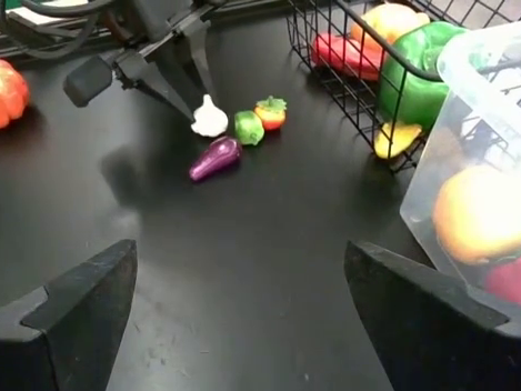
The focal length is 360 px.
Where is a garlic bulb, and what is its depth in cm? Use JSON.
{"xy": [209, 126], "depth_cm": 36.9}
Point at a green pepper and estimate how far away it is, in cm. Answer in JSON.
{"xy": [421, 43], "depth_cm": 27.9}
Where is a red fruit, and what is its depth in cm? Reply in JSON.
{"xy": [337, 51], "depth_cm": 40.7}
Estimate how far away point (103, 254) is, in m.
0.094
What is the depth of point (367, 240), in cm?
30.3
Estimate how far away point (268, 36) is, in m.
0.501
